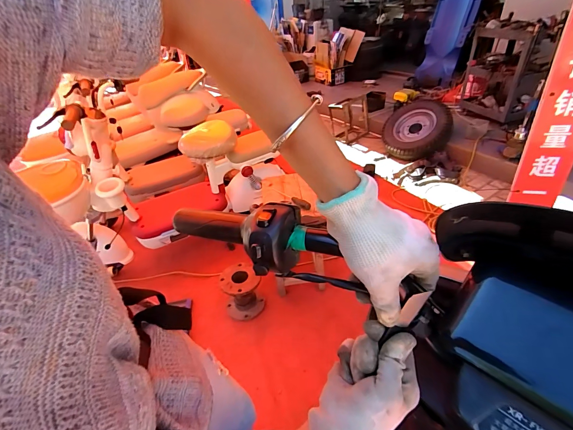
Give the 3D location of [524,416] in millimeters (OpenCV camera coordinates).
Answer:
(176, 149, 227)

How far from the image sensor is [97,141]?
1341 millimetres

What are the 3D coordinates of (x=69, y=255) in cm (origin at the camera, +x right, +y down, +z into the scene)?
(-14.0, 2.6, 19.8)

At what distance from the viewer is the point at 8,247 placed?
0.163 metres

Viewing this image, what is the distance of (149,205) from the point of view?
1.858 meters

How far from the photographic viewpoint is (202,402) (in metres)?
0.377

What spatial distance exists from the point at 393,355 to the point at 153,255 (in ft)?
5.847

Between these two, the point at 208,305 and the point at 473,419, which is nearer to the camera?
the point at 473,419

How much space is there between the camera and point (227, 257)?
1837 millimetres

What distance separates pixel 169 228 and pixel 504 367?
5.649ft

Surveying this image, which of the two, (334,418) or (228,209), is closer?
(334,418)

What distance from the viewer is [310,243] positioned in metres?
0.279

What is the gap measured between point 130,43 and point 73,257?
0.472ft

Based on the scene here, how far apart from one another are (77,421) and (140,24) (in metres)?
0.239

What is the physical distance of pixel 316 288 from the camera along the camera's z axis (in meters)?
1.554

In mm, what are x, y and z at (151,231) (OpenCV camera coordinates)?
(-753, 94, 1715)

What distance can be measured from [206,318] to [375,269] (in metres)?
1.452

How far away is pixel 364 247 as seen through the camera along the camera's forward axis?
22.4cm

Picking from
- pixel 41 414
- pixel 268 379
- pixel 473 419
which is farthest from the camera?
pixel 268 379

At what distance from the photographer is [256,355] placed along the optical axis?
53.69 inches

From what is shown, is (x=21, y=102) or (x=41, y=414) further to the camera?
(x=21, y=102)

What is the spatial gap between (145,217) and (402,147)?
6.871ft

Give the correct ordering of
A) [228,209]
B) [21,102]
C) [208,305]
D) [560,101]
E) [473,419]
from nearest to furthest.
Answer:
[21,102]
[473,419]
[560,101]
[208,305]
[228,209]
